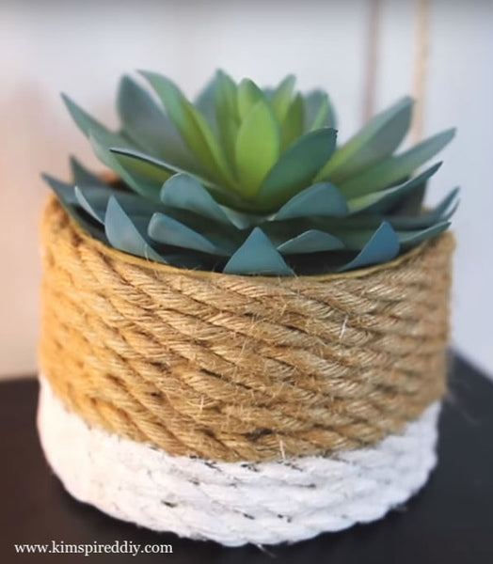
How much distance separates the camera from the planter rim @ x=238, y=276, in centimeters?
about 35.1 cm

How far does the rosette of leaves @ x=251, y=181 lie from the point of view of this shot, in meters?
about 0.388 m

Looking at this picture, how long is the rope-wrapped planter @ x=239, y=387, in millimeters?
about 117 mm

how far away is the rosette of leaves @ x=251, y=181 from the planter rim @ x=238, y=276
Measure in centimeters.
about 4.7 cm

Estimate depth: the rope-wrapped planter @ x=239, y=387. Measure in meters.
about 0.357 m

